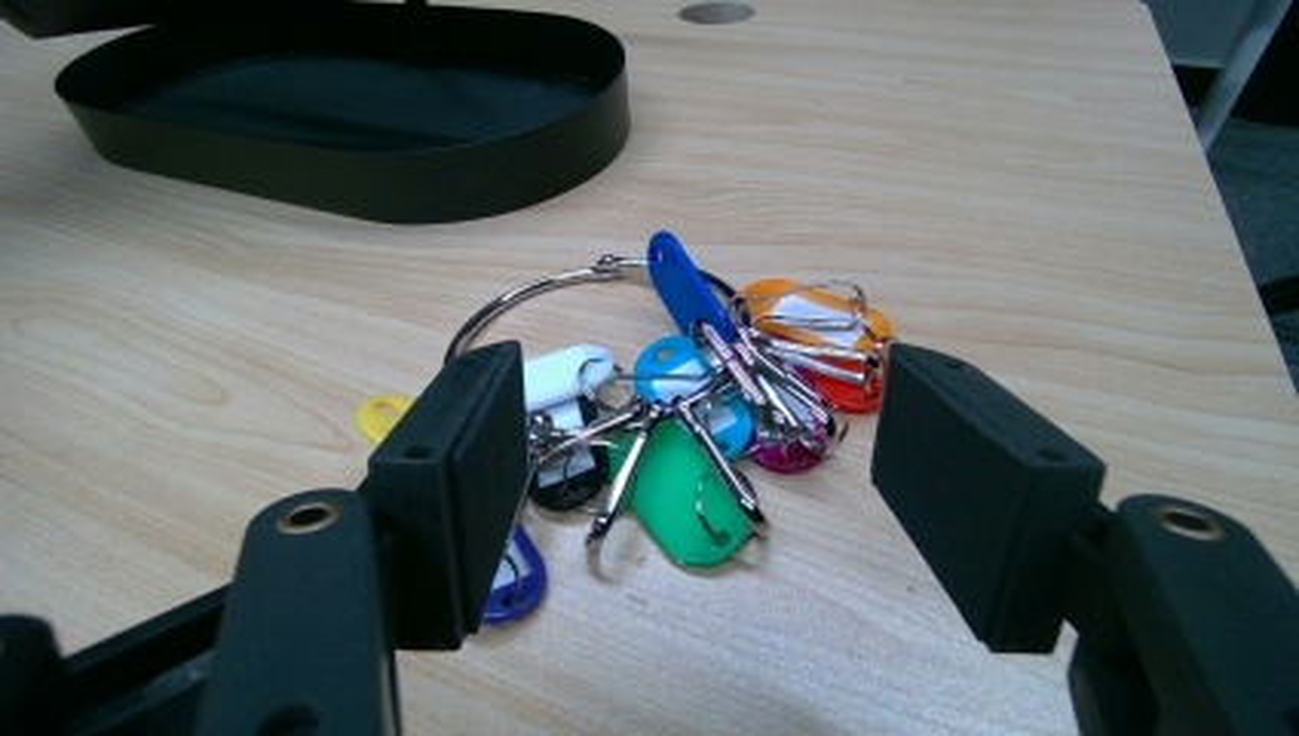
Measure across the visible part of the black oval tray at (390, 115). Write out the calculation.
True size ≈ 25.0 cm
Edge pixels: (71, 113), (626, 113)
Size in pixels = 626 − 71 = 555 px
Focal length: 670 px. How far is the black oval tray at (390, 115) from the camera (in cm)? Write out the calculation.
Distance from the camera = focal length × true size / size in pixels = 670 × 25.0 / 555 = 30.2 cm
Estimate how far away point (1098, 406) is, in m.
0.175
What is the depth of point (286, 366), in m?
0.203
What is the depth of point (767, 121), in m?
0.308
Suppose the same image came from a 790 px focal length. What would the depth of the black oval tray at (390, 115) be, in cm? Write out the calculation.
Distance from the camera = focal length × true size / size in pixels = 790 × 25.0 / 555 = 35.6 cm
